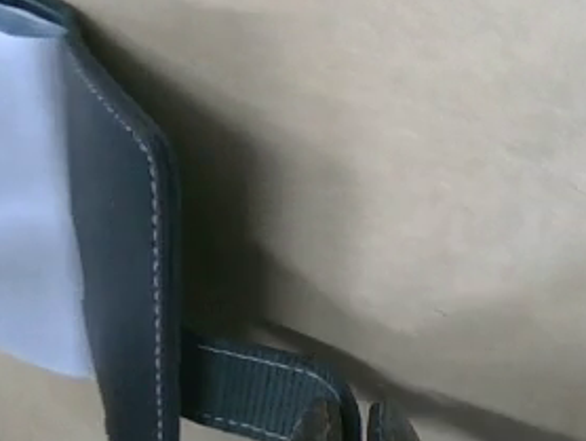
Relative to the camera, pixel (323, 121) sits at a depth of 6 inches.
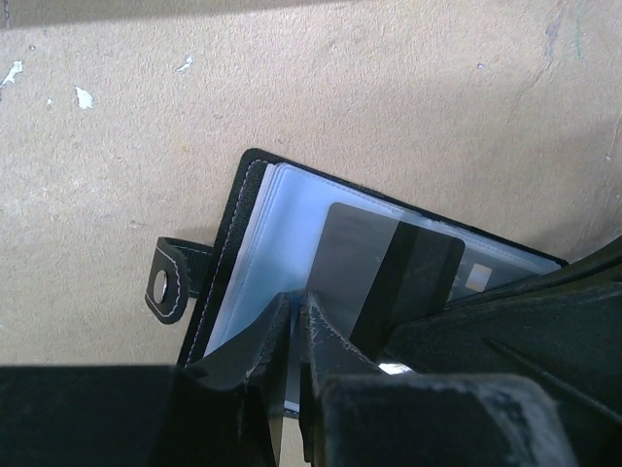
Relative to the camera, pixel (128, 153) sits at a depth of 5 inches.
